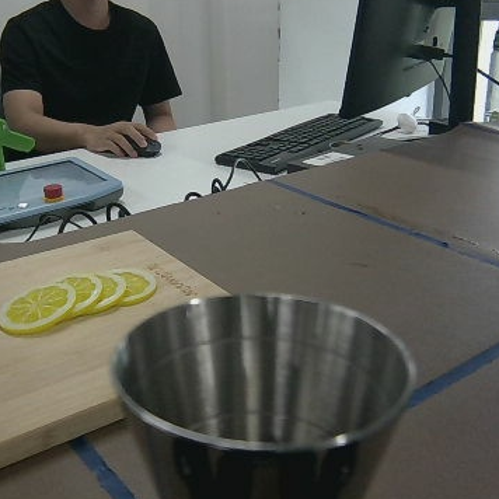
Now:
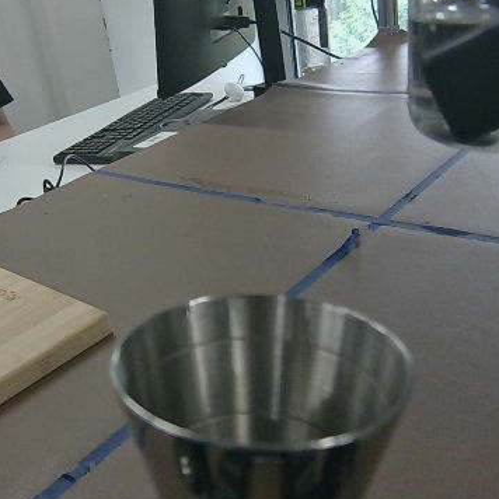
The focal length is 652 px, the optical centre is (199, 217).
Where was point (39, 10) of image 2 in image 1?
[218, 11]
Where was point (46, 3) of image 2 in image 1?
[227, 5]
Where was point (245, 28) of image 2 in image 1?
[439, 60]
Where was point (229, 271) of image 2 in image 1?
[413, 314]
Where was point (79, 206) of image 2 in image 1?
[251, 213]
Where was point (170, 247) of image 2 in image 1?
[347, 275]
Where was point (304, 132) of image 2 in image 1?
[497, 181]
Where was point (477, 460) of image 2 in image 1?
out of view
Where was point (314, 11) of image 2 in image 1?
out of view
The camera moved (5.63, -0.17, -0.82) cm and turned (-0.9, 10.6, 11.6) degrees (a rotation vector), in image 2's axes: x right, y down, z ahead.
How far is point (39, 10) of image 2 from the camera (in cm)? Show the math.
Match in image 1: (218, 11)
Lens distortion: small
Without the rotation = (218, 11) rotated by (0.9, -10.6, -11.6) degrees = (53, 9)
Parallax in x = 53 - 39 = 14 px
Pixels from centre = 53 - 199 = -146 px
Depth = (focal length * move right - pixels from centre * move ahead) / parallax = (652 * 5.63 - (-146) * (-0.82)) / 14 = (3670.76 - 119.72) / 14 = 3551.04 / 14 = 253.6 cm
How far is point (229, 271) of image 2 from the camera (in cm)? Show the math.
Match in image 1: (413, 314)
Lens distortion: small
Without the rotation = (413, 314) rotated by (0.9, -10.6, -11.6) degrees = (299, 269)
Parallax in x = 299 - 229 = 70 px
Pixels from centre = 299 - 199 = 100 px
Depth = (focal length * move right - pixels from centre * move ahead) / parallax = (652 * 5.63 - 100 * (-0.82)) / 70 = (3670.76 - (-82)) / 70 = 3752.76 / 70 = 53.6 cm
